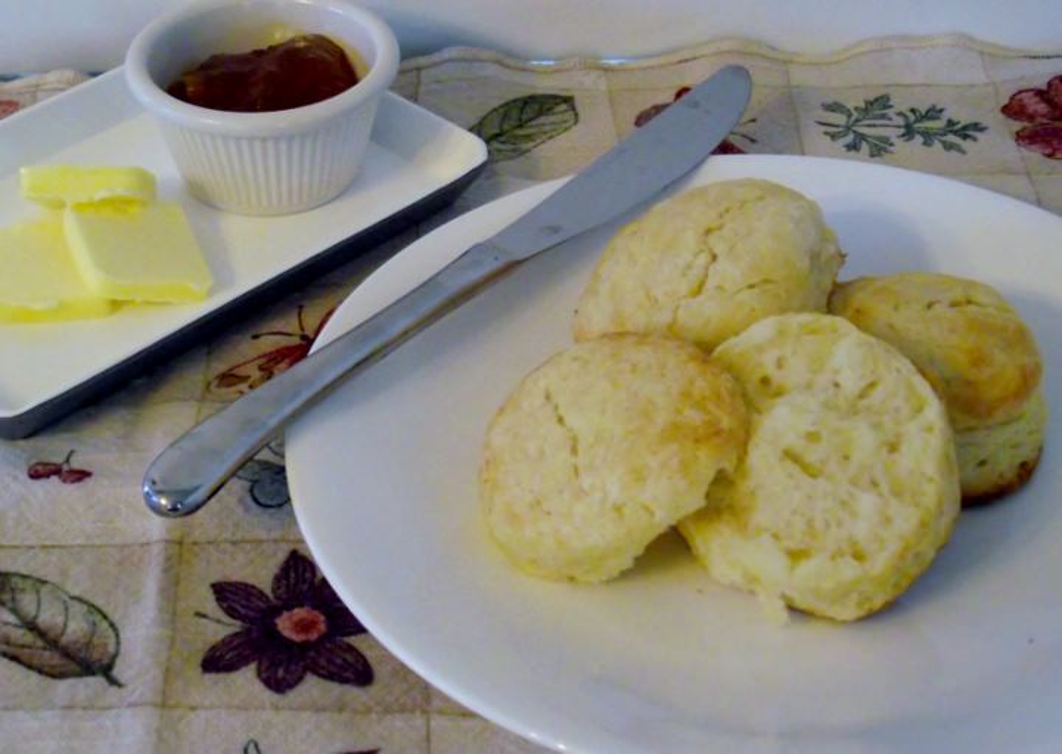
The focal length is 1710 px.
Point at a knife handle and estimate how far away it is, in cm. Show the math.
Pixel: (304, 385)
Edges: (145, 500), (499, 250)
Size in pixels = √((499 - 145)² + (500 - 250)²) = 433 px
Physical size ≈ 10.5 cm
Distance = focal length × physical size / size in pixels = 1710 × 10.5 / 433 = 41.5 cm
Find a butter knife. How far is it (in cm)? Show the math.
Pixel: (453, 286)
Edges: (143, 495), (750, 87)
Size in pixels = √((750 - 143)² + (495 - 87)²) = 731 px
Physical size ≈ 19.3 cm
Distance = focal length × physical size / size in pixels = 1710 × 19.3 / 731 = 45.1 cm
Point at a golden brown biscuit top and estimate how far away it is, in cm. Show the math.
Pixel: (950, 340)
Edges: (851, 281), (1033, 391)
Size in pixels = √((1033 - 851)² + (391 - 281)²) = 213 px
Physical size ≈ 5.1 cm
Distance = focal length × physical size / size in pixels = 1710 × 5.1 / 213 = 40.9 cm
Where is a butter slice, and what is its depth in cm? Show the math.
Pixel: (137, 253)
Edges: (65, 229), (213, 279)
Size in pixels = √((213 - 65)² + (279 - 229)²) = 156 px
Physical size ≈ 4.4 cm
Distance = focal length × physical size / size in pixels = 1710 × 4.4 / 156 = 48.2 cm
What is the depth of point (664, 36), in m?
0.622
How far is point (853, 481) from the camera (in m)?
0.373
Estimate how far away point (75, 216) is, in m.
0.481
